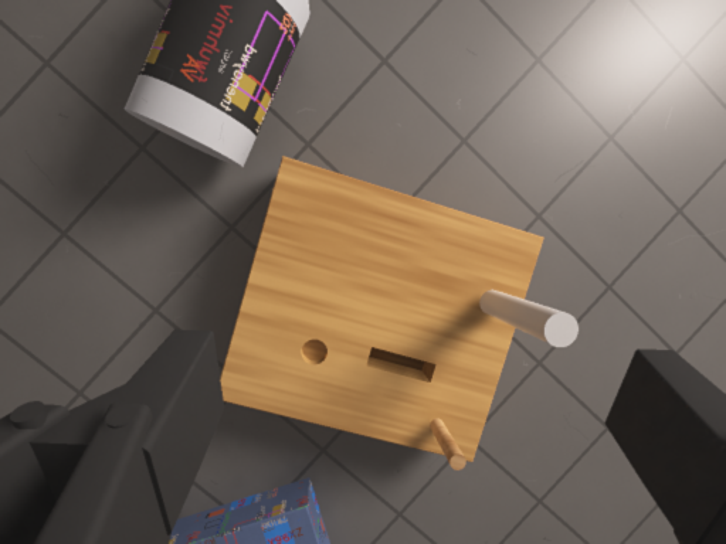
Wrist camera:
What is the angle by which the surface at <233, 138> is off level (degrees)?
58
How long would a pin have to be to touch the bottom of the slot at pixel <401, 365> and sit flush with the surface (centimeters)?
1.9
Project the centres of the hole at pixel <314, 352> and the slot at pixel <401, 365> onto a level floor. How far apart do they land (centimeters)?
4.1
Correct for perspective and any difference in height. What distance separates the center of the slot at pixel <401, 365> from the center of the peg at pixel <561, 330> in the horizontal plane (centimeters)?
5.2
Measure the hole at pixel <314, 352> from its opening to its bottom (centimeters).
0.6
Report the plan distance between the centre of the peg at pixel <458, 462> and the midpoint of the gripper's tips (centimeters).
6.3
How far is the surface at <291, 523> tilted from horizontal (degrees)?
0
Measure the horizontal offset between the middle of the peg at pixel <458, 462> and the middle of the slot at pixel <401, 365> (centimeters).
3.4
